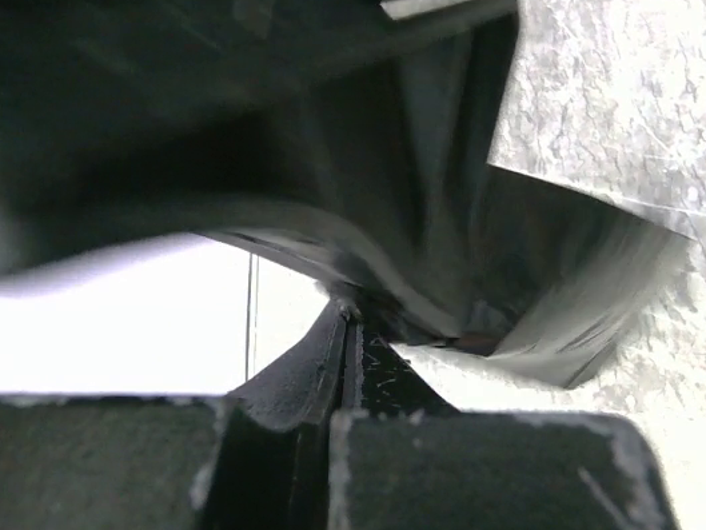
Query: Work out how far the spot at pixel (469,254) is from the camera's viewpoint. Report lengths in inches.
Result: 5.1
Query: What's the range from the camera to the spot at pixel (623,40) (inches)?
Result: 15.3
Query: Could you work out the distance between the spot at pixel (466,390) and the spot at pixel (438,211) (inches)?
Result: 15.0
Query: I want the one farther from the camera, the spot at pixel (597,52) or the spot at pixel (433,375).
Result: spot at pixel (433,375)
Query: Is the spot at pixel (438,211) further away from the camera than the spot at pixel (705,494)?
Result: Nope
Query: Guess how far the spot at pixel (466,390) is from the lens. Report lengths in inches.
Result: 18.3
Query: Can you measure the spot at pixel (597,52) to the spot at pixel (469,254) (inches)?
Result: 14.2
